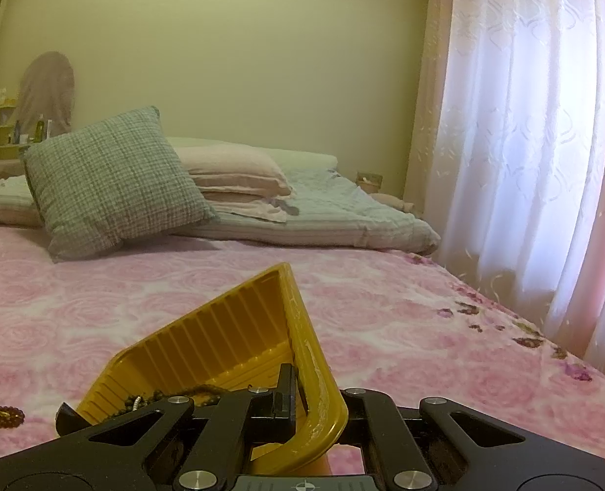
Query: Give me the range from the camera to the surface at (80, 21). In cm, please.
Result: It's about 166.1 cm away.
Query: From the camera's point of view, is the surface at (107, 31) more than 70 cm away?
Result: Yes.
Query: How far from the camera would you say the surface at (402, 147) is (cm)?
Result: I'd estimate 232.0 cm.
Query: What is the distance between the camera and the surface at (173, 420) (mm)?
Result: About 74 mm from the camera.
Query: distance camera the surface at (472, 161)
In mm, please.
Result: 1633 mm from the camera.
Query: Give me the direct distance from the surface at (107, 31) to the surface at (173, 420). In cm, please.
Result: About 244.5 cm.
